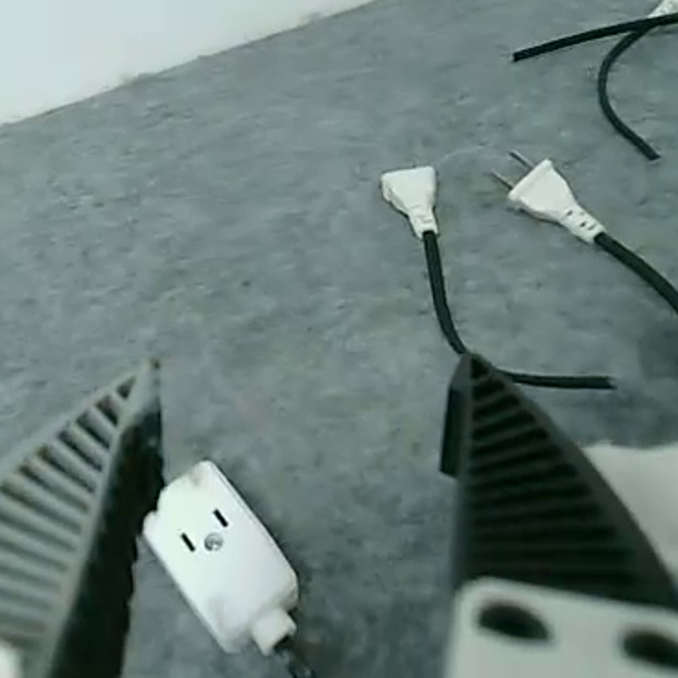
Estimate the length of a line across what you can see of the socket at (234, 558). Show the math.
Real size ≈ 3.0 cm
Endpoints: (183, 594), (269, 535)
Apparent size = √((269 − 183)² + (594 − 535)²) = 104 px
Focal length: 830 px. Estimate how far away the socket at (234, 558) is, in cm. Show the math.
Distance = focal length × real size ÷ apparent size = 830 × 3.0 ÷ 104 = 23.9 cm
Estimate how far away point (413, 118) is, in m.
0.42
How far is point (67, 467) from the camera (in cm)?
9.9
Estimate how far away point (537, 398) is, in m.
0.28
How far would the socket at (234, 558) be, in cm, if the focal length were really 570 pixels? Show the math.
Distance = focal length × real size ÷ apparent size = 570 × 3.0 ÷ 104 = 16.4 cm
